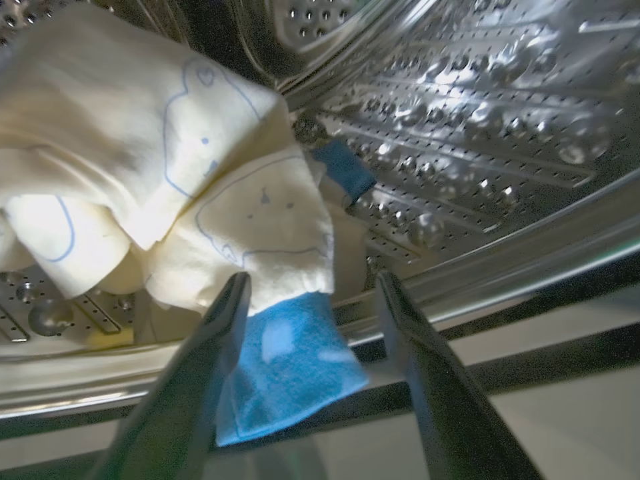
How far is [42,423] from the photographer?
0.14m

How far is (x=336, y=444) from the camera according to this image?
12.9 cm

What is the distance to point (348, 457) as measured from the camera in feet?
0.41

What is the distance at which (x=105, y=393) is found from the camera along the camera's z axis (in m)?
0.15

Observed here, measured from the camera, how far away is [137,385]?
15.4 cm

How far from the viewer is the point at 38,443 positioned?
0.13 meters

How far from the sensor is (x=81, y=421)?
0.14 meters

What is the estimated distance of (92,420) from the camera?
141mm
